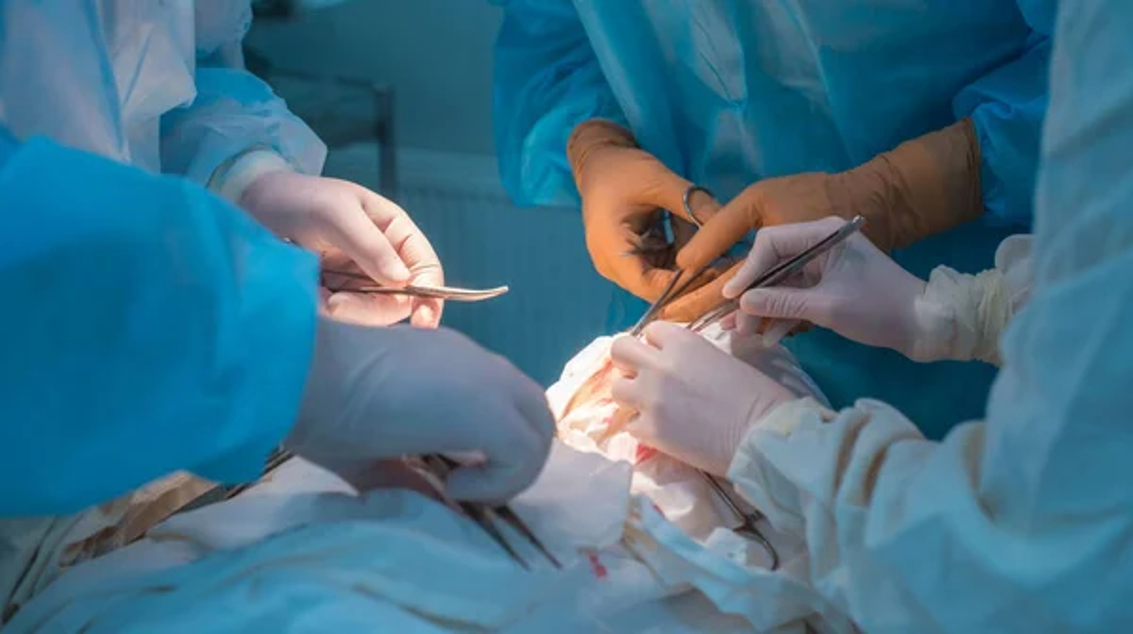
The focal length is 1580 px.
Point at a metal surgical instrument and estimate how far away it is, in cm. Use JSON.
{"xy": [416, 289], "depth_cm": 107.7}
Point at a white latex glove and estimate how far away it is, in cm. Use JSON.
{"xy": [886, 295], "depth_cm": 99.5}
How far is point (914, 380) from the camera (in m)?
1.165
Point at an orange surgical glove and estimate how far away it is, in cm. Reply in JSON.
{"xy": [869, 191], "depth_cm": 108.3}
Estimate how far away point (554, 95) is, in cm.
134.6
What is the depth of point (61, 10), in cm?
89.8
